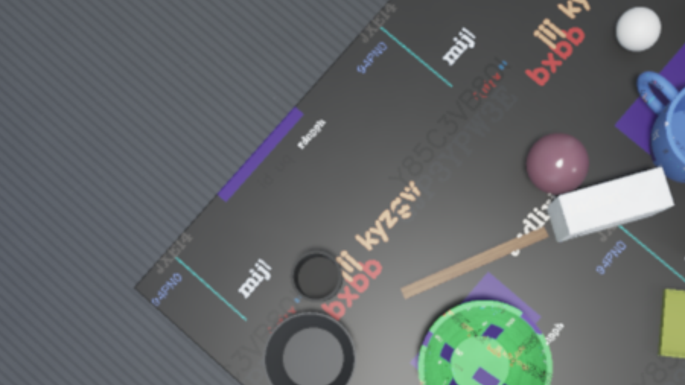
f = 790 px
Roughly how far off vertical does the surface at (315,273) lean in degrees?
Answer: About 90°
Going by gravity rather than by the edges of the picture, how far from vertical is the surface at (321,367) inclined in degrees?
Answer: About 90°
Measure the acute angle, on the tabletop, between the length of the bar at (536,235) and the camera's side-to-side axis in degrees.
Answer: About 23°
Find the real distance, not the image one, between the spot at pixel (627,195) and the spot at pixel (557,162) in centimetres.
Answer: About 7 centimeters
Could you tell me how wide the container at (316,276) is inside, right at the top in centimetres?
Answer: About 4 centimeters
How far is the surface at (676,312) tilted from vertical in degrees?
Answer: About 90°
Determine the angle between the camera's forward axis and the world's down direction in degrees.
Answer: About 11°
